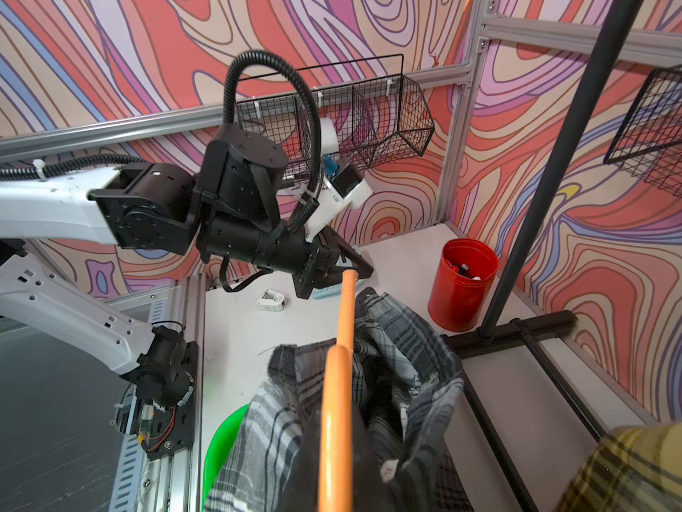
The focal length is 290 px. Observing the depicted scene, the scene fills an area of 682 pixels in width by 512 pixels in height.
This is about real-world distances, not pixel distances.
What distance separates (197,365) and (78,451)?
20.8cm

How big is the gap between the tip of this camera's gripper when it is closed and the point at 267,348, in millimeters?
548

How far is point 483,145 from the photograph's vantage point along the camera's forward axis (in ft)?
2.38

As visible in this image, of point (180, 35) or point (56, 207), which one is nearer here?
point (56, 207)

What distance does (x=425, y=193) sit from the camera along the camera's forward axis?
2.848 feet

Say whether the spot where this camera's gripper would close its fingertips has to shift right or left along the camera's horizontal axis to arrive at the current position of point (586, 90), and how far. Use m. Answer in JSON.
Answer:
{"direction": "right", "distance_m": 0.250}

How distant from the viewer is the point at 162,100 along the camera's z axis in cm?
53.1

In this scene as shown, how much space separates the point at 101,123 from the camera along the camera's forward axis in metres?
0.52

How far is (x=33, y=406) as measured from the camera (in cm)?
53.5

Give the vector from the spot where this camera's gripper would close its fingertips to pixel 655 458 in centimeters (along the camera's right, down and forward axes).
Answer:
(16.7, 4.9, 5.8)

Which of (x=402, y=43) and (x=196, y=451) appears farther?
(x=402, y=43)

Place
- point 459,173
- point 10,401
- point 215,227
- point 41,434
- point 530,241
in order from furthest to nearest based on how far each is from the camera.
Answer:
point 459,173 → point 10,401 → point 41,434 → point 530,241 → point 215,227

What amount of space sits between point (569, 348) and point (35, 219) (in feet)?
2.78

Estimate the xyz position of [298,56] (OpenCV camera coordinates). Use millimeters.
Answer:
(-84, -365, 562)

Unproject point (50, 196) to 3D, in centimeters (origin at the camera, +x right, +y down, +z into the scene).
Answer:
(-26.4, -5.0, 25.6)

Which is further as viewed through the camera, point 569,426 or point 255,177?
point 569,426

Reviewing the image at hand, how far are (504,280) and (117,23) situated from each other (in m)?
0.73

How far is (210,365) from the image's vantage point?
0.58m

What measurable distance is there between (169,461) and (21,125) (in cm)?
59.1

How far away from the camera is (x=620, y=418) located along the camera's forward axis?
18.99 inches

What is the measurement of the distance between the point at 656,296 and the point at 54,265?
116.3 cm

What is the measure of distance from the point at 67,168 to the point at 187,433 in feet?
1.37

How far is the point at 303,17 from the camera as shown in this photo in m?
0.53

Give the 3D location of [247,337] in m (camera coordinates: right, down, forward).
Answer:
(-0.205, 0.166, 0.625)

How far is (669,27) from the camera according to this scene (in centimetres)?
38.8

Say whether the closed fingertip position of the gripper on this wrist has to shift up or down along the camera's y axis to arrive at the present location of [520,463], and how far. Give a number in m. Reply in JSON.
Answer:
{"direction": "down", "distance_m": 0.246}

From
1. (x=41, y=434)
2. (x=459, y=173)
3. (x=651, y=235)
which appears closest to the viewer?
(x=651, y=235)
